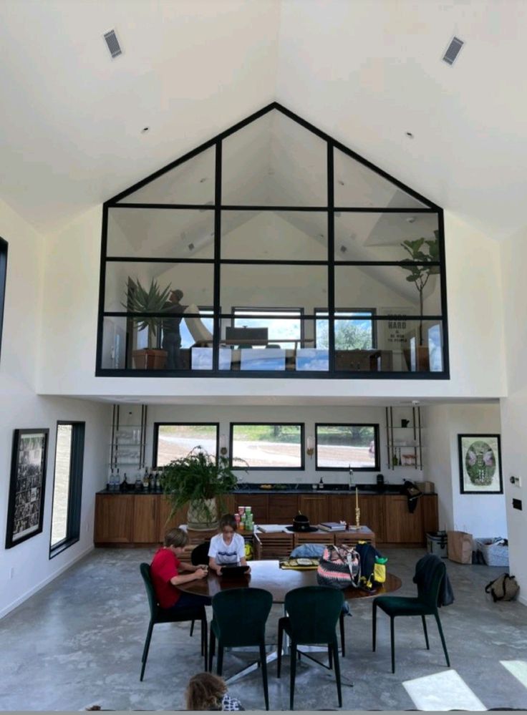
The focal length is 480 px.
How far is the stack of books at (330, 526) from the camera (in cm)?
629.3
